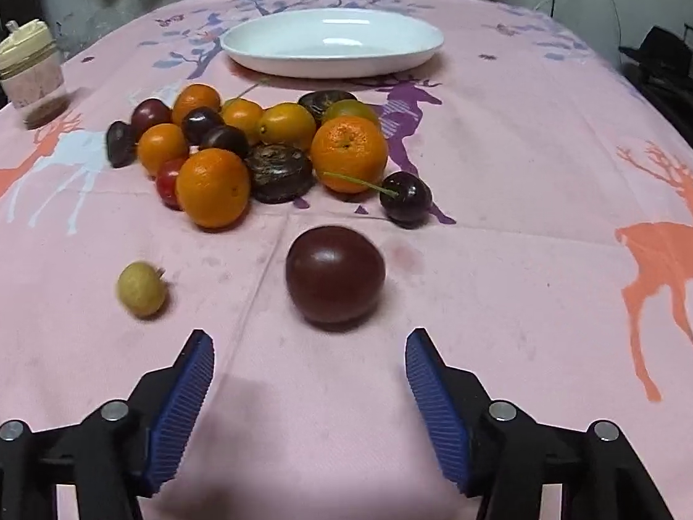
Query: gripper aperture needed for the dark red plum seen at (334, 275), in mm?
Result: Somewhere near 40 mm.
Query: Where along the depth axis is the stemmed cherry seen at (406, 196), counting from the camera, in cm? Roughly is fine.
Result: Around 19 cm.
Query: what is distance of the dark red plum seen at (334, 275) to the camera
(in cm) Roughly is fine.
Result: The dark red plum seen at (334, 275) sits about 14 cm away.
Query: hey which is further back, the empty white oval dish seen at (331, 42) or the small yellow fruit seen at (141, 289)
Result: I think the empty white oval dish.
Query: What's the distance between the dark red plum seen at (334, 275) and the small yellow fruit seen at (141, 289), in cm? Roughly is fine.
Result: It's about 9 cm.
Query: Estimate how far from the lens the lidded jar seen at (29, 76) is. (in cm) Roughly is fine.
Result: Its depth is about 31 cm.
